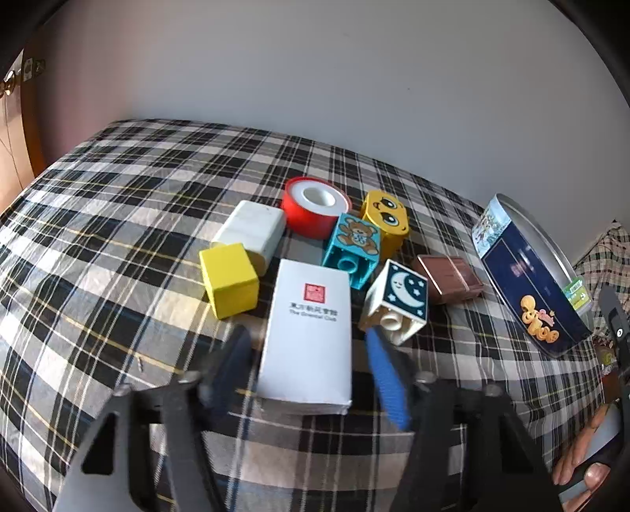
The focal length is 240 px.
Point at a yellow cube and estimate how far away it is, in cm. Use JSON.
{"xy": [230, 279], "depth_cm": 11.1}
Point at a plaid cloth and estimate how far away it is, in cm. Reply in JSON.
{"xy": [101, 288], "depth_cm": 11.2}
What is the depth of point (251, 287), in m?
0.118
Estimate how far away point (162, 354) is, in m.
0.103
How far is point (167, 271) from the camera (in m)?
0.135
